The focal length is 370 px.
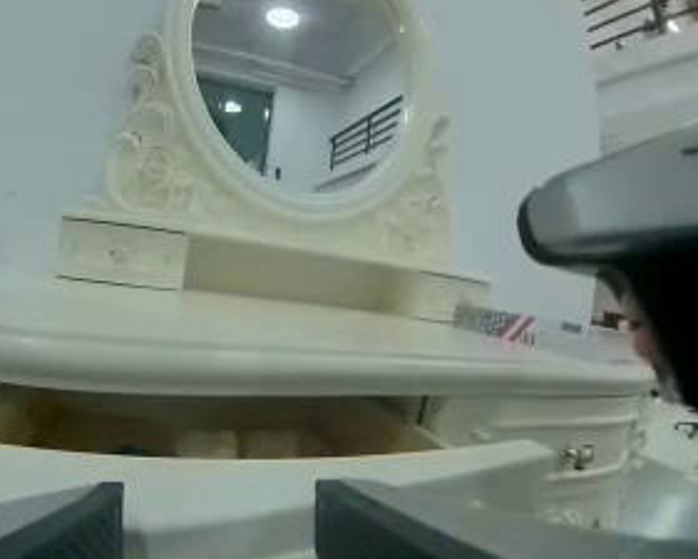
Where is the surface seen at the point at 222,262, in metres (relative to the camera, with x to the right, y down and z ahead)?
(-0.184, -0.027, 0.532)

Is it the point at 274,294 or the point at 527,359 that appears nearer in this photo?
the point at 527,359

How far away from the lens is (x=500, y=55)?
2.972ft

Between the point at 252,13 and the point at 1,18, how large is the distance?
18.25 inches

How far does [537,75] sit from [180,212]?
3.311ft

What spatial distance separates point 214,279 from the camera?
54.5 cm

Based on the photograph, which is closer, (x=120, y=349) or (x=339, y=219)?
(x=120, y=349)

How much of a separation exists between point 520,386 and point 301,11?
758mm

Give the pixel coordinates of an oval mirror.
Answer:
(281, 85)

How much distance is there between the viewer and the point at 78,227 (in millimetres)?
379

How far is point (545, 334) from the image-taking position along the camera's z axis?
47.6 centimetres

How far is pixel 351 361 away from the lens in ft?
0.81

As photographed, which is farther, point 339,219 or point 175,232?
point 339,219

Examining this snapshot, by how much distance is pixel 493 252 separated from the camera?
891 mm

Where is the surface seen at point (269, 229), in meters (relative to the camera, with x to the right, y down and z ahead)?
(-0.130, -0.085, 0.620)

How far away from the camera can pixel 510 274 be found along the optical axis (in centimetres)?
92.5

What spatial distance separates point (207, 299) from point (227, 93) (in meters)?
0.41

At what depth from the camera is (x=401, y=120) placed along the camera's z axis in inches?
30.96
